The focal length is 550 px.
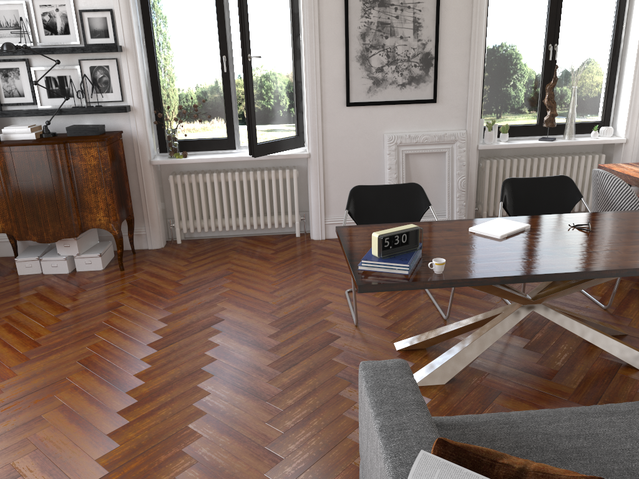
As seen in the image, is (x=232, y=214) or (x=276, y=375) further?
(x=232, y=214)

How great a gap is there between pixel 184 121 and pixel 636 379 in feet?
14.2

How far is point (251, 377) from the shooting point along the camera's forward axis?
3303 mm

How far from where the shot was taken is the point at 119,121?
5.25 meters

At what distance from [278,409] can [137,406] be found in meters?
0.79

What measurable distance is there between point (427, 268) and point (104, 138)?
3215mm

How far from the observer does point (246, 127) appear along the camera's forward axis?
862 cm

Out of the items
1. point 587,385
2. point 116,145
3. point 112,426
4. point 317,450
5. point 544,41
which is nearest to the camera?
point 317,450

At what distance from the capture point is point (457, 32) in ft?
17.1

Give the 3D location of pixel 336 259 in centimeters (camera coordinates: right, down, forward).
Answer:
(16, 8, 518)

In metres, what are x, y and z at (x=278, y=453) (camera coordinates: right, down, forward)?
(-0.20, 0.97, 2.66)

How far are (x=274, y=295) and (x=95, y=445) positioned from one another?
76.6 inches

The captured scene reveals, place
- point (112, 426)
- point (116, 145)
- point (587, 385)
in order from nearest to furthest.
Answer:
point (112, 426) → point (587, 385) → point (116, 145)

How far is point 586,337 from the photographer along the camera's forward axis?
3.27 metres

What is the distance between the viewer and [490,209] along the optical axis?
19.5 feet

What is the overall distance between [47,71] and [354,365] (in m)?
3.76

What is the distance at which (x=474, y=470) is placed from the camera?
152cm

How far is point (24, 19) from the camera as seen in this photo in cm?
487

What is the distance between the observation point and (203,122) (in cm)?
558

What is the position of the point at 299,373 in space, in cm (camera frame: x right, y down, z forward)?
(-12, 74, 332)

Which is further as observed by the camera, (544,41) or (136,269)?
(544,41)

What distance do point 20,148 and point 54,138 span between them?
0.98 ft

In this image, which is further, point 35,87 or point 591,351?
point 35,87
